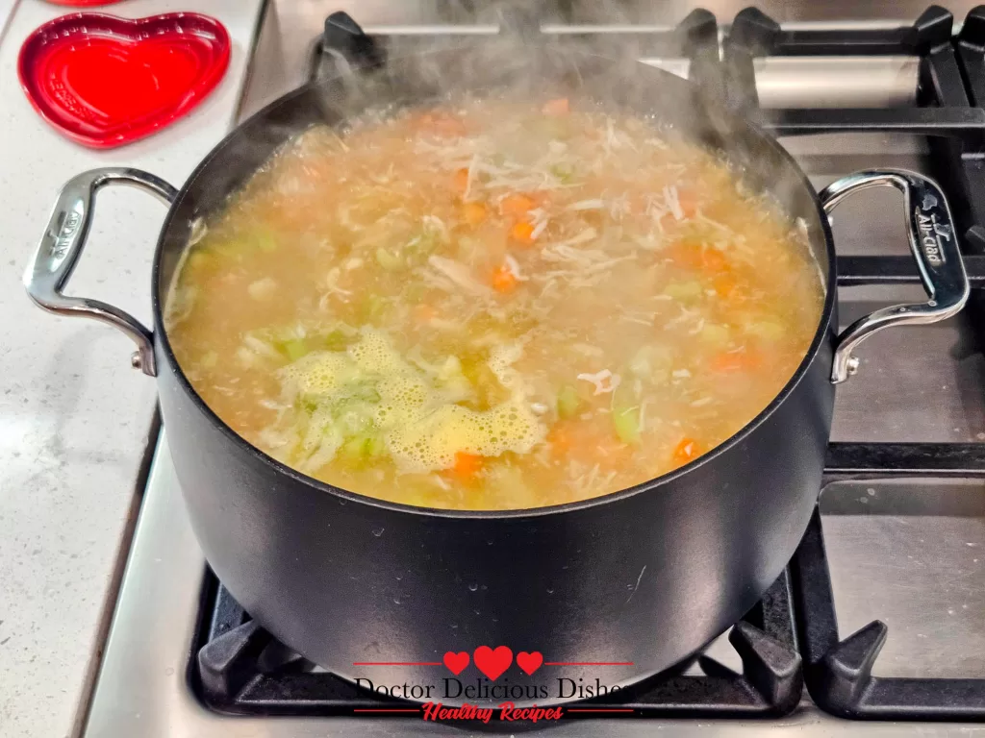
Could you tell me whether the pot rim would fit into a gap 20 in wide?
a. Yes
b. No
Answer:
a. Yes
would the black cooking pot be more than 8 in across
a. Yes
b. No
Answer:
a. Yes
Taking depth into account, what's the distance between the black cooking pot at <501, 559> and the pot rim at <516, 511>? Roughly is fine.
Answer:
1 in
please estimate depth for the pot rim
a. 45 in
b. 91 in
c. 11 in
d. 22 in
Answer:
d. 22 in
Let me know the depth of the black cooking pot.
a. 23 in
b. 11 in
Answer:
a. 23 in
